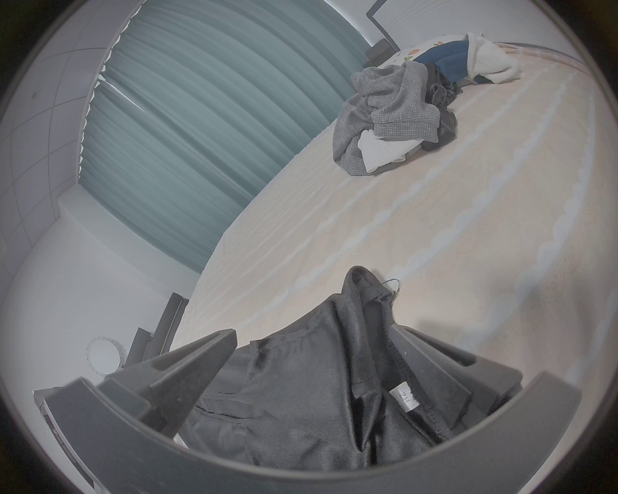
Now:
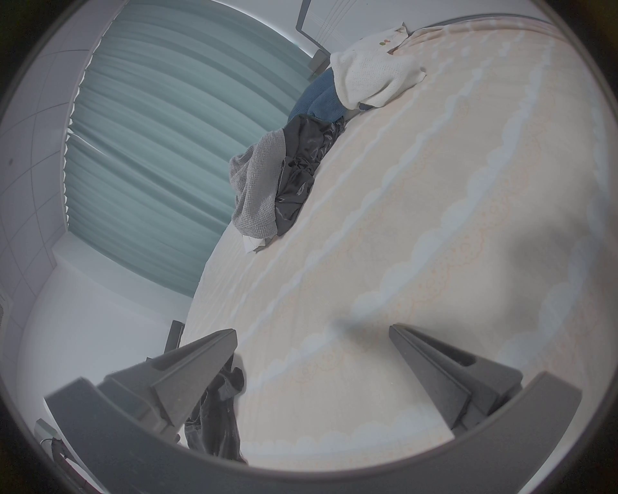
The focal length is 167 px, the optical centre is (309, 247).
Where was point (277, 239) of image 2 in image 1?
[425, 154]
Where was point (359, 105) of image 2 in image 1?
[476, 77]
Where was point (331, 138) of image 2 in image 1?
[454, 93]
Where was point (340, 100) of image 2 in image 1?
[466, 66]
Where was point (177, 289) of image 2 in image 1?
[184, 262]
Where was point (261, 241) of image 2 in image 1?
[411, 149]
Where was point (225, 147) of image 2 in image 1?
[268, 115]
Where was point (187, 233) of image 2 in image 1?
[207, 202]
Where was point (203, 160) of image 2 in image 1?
[243, 124]
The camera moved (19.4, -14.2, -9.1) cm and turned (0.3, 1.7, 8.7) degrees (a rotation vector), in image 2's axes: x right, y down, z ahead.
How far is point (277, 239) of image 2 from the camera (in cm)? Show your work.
Same point in image 1: (425, 154)
Lens distortion: too large to triangulate
Depth by eye ≈ 28.4 cm
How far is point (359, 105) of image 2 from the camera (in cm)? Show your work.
Same point in image 1: (476, 77)
Lens distortion: too large to triangulate
Depth by eye ≈ 24.0 cm
